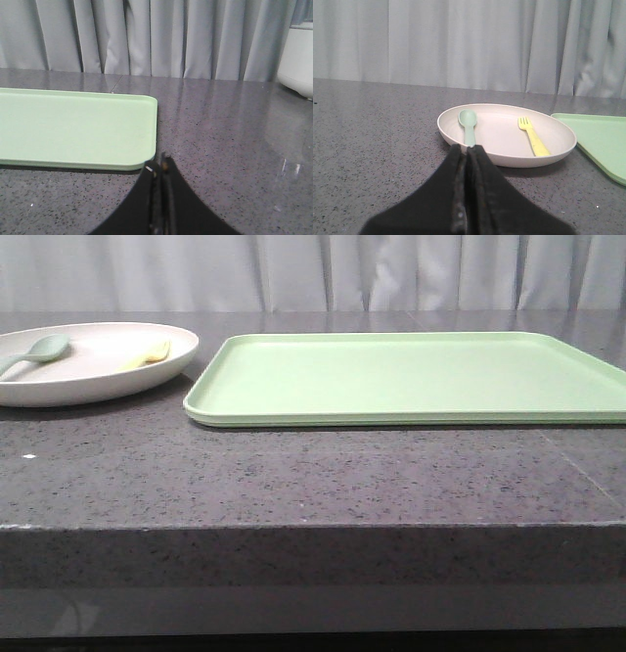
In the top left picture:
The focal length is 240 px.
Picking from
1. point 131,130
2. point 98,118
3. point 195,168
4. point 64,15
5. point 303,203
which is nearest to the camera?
point 303,203

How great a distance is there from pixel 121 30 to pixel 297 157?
0.57m

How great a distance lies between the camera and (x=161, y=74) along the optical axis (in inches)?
29.39

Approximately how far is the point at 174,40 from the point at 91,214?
0.58m

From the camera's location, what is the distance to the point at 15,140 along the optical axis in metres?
0.33

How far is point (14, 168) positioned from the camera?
0.28m

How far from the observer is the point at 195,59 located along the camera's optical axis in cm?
71.4

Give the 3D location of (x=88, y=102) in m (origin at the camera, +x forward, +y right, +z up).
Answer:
(0.489, -0.134, 0.019)

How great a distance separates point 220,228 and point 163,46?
68.8cm

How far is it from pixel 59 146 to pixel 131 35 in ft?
1.61

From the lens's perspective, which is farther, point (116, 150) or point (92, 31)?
point (92, 31)

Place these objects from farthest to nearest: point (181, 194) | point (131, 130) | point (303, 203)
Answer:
point (131, 130) → point (303, 203) → point (181, 194)

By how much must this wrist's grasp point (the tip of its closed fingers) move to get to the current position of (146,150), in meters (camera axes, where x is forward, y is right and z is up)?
(0.208, -0.014, -0.021)

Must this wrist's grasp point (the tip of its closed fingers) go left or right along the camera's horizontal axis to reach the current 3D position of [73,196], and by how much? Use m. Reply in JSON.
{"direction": "left", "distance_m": 0.085}

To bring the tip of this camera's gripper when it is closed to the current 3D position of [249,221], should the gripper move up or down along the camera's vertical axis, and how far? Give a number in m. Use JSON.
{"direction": "down", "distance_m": 0.069}

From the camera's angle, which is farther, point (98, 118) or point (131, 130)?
point (98, 118)

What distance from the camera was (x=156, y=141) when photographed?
35.7 centimetres

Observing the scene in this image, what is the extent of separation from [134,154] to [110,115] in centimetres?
14.0

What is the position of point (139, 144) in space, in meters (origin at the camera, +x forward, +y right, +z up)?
(0.342, -0.023, -0.046)

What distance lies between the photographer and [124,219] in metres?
0.07

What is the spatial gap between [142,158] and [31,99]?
30.5 centimetres

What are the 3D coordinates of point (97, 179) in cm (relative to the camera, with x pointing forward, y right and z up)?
(27.0, -6.5, -7.5)

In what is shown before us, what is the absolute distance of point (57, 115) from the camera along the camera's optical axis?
41.6 centimetres

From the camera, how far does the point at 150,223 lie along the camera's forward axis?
0.214 feet

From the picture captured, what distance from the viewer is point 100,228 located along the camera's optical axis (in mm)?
64

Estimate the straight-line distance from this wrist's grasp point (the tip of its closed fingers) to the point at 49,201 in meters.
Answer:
0.17

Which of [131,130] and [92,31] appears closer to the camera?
[131,130]
